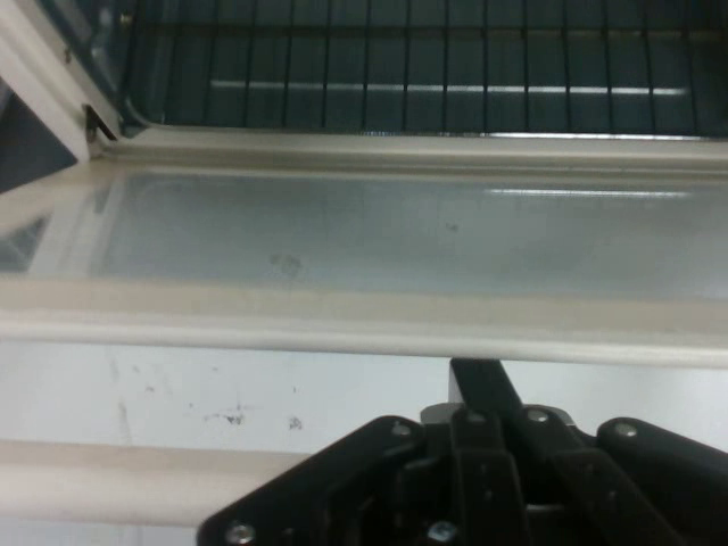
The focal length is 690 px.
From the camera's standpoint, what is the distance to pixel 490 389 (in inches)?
6.08

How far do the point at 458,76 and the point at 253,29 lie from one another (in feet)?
0.403

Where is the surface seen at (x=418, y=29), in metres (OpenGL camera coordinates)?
(0.031, 0.140, -0.398)

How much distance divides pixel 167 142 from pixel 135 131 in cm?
2.2

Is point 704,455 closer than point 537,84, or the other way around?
point 704,455

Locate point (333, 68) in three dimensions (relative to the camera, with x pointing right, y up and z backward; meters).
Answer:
(-0.018, 0.119, -0.403)

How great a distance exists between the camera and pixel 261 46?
40.4 centimetres

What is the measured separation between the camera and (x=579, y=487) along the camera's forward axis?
106 mm

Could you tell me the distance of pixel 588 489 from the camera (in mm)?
106

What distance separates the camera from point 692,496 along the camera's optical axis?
0.403 feet

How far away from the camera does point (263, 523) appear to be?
0.102 metres

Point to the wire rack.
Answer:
(456, 69)

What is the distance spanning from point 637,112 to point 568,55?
5.1 cm

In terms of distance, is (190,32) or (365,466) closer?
(365,466)

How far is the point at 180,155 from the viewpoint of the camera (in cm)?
40.6

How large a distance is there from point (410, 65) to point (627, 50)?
4.82 inches

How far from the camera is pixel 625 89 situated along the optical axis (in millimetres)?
394

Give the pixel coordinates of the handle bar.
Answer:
[113,481]

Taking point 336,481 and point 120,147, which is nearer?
point 336,481
